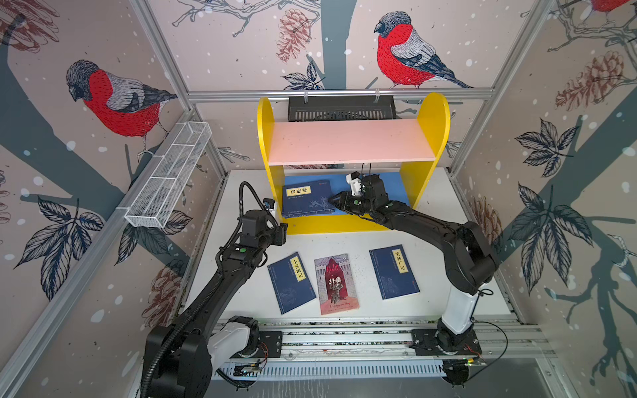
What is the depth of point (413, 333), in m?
0.759
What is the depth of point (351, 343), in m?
0.758
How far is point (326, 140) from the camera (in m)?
0.757
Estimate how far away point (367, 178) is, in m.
0.746
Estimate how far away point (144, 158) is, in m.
0.759
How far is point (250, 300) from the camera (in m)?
0.830
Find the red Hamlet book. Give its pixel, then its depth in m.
(337, 292), 0.839 m
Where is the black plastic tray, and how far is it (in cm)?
(309, 110), 95.5 cm
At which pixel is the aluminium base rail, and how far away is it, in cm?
(349, 340), 76.1 cm
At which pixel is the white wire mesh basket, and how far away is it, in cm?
(152, 208), 70.5 cm
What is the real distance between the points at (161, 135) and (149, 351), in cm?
71.0
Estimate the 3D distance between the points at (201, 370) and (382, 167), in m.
1.072
